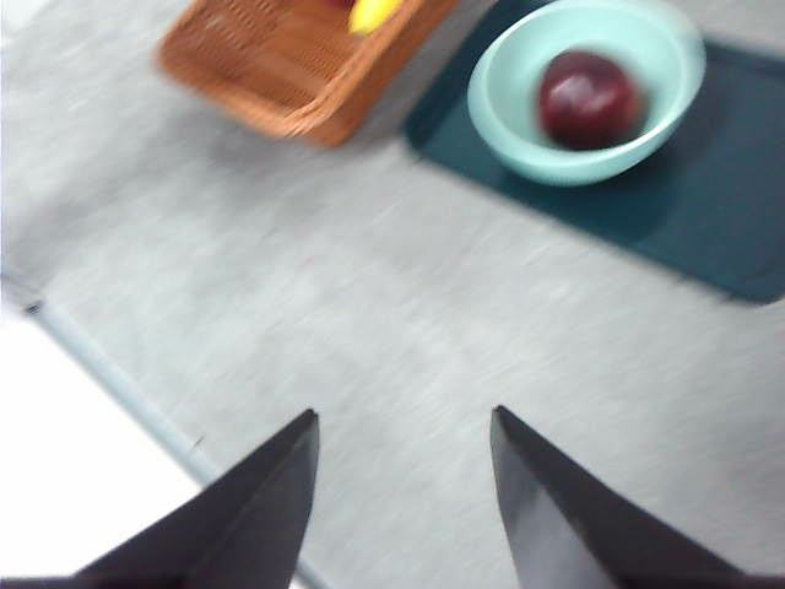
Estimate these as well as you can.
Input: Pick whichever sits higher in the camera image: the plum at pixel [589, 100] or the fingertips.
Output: The plum at pixel [589, 100]
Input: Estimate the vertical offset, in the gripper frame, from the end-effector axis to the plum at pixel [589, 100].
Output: Up 0.060 m
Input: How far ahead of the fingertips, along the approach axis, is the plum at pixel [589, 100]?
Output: Approx. 0.227 m
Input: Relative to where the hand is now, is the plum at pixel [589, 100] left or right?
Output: Right
